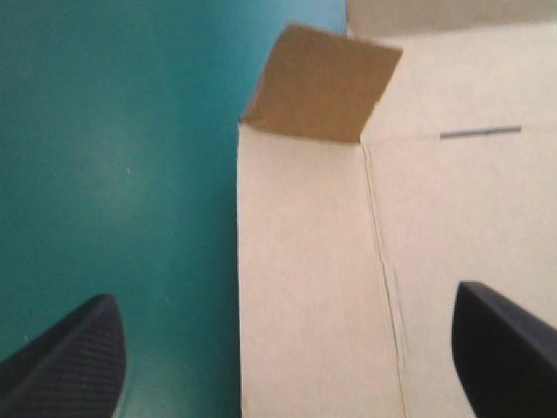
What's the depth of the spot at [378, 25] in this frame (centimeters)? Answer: The spot at [378, 25] sits about 42.6cm away.
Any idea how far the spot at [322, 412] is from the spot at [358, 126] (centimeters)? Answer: roughly 19.8cm
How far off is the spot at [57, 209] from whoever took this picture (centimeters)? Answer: It's about 37.7cm away.
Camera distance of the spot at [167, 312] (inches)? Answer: Around 13.2in.
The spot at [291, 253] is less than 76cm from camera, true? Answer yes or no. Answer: Yes
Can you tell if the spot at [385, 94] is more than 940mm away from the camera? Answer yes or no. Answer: No
